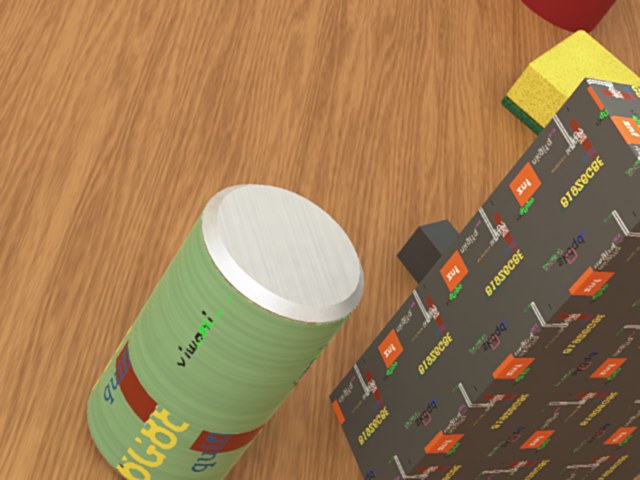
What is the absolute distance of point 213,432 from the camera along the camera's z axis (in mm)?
514

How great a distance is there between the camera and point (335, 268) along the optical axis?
496 millimetres

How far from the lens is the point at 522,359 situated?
1.749 feet

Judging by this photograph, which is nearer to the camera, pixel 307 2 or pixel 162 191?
pixel 162 191

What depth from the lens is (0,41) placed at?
69.0 centimetres

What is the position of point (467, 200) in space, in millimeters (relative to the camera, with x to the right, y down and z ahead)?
(87, -23, 798)

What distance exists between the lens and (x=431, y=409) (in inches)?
22.38

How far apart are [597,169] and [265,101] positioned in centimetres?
30.4

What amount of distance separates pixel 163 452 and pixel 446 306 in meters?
0.132

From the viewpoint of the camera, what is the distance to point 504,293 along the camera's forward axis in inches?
21.09

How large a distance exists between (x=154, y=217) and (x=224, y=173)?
0.062 meters

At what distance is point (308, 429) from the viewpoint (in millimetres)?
610

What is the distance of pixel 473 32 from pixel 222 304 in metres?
0.517

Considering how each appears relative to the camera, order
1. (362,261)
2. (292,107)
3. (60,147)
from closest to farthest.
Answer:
(60,147) → (362,261) → (292,107)

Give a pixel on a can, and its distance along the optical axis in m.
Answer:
(224, 335), 0.481 m

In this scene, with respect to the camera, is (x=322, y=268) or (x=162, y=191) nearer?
(x=322, y=268)

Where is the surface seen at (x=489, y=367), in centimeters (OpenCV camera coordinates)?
(6.7, 5.1, 54.1)

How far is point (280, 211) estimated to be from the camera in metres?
0.503
